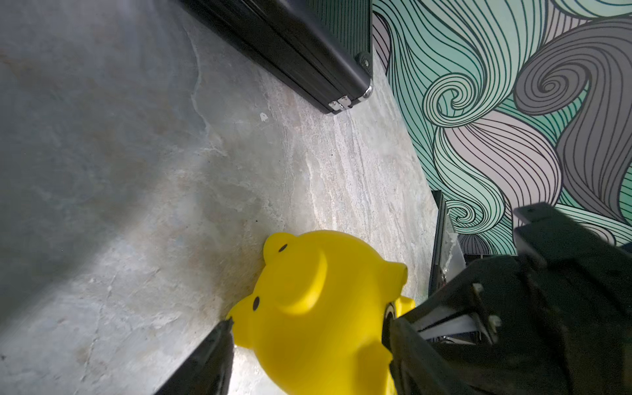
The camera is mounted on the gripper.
| move to the black case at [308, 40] in tool frame (centimetres; use signs: + is right and up and forward) | [-0.3, 11.7, 15.6] |
| axial distance tip to the yellow piggy bank (centimetres) | 1.6 |
